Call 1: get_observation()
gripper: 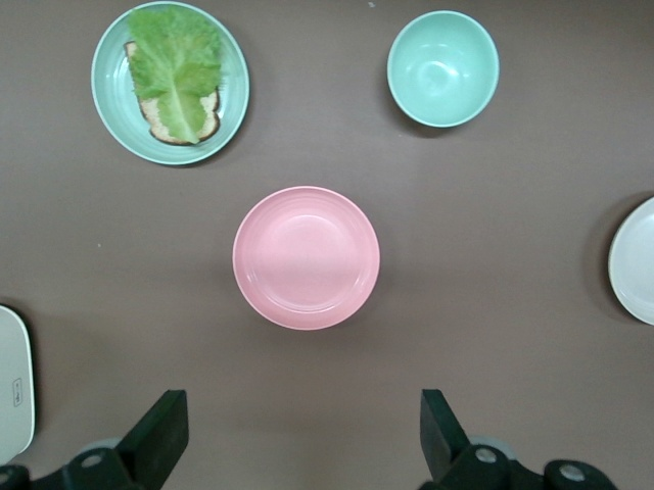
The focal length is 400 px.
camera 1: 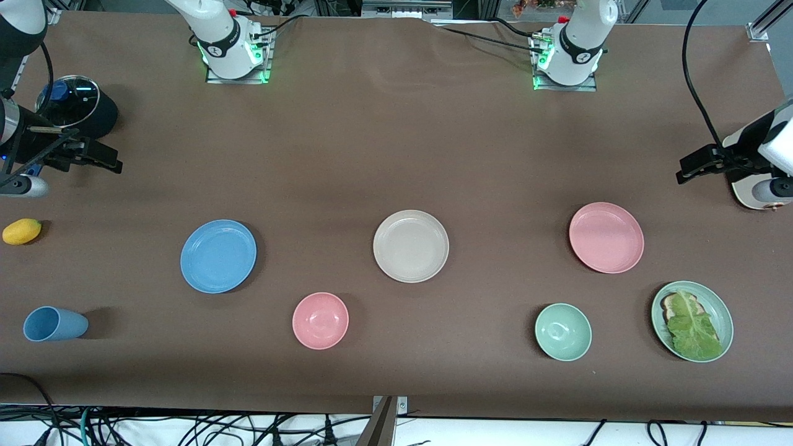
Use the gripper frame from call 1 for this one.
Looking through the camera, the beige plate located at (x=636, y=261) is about 552 millimetres away.
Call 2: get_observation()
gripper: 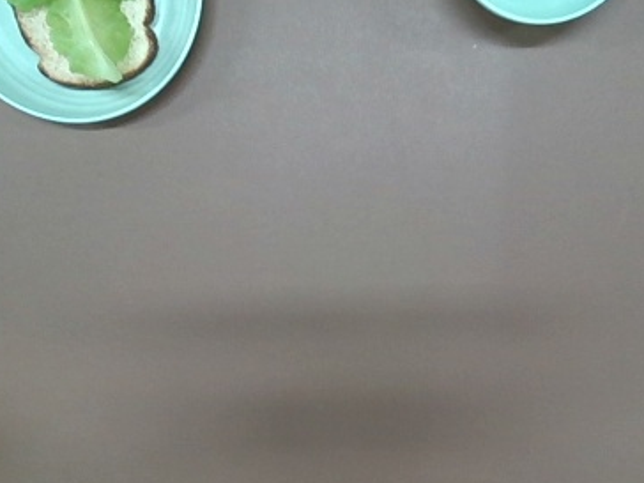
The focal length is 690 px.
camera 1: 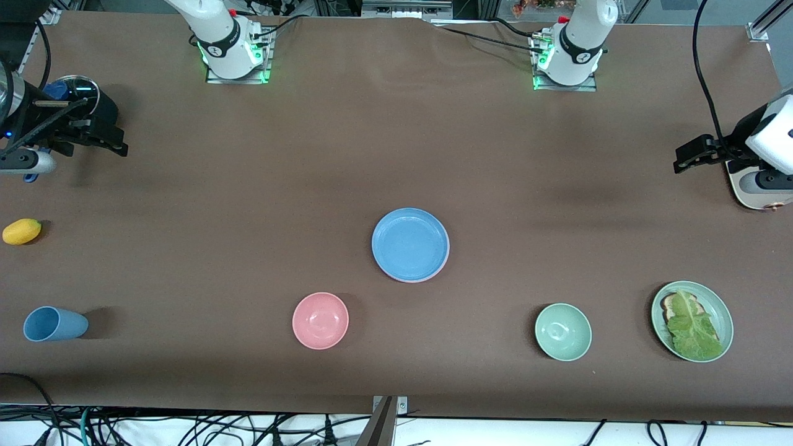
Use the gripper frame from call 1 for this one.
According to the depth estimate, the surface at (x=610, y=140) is 545 millimetres from the camera.
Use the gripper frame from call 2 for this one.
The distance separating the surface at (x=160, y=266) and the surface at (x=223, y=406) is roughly 130 millimetres.
